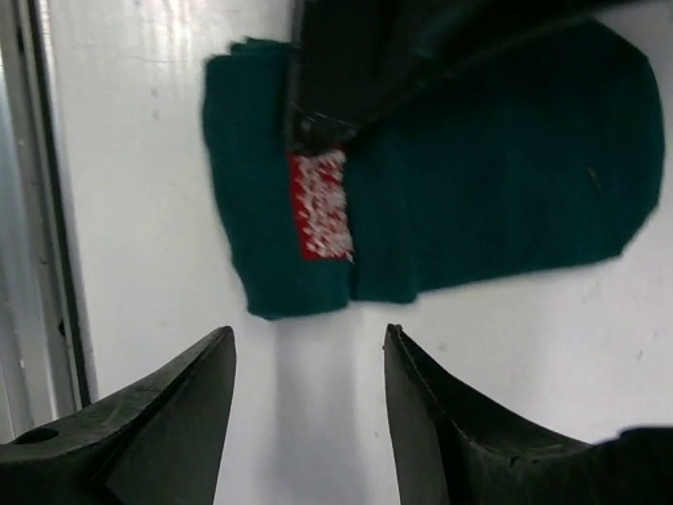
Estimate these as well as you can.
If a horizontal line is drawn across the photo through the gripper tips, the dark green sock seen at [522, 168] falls above it.
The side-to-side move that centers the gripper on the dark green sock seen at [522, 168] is 2.9 in to the right.
